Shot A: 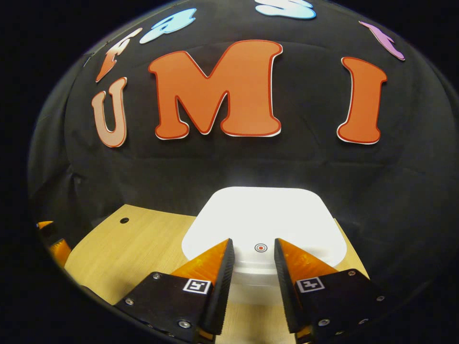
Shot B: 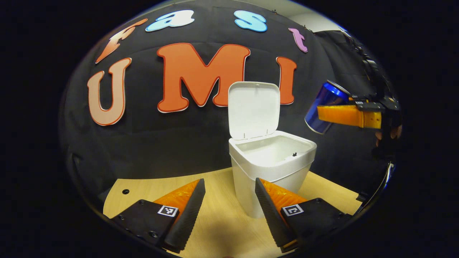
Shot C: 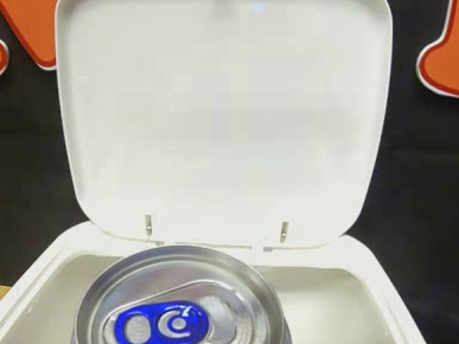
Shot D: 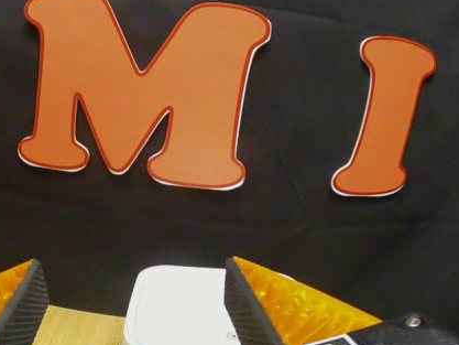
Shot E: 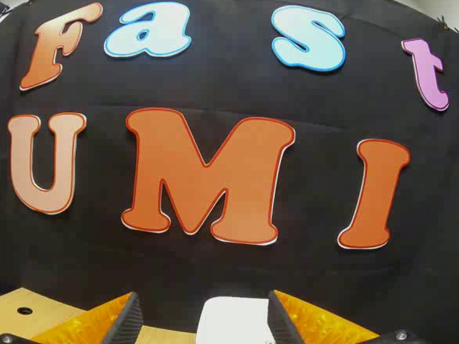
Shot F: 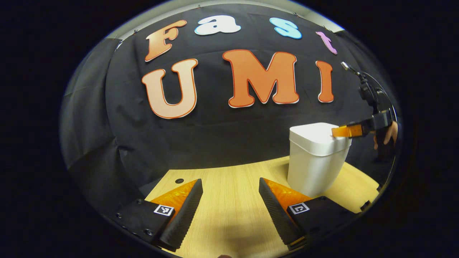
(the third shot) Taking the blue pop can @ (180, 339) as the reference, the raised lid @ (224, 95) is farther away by 12 centimetres.
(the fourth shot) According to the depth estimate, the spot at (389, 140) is 56 centimetres from the camera.
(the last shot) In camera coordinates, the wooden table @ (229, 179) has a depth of 55 centimetres.
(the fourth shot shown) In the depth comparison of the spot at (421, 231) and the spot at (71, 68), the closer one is the spot at (71, 68).
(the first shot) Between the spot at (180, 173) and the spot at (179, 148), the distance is 10 centimetres.
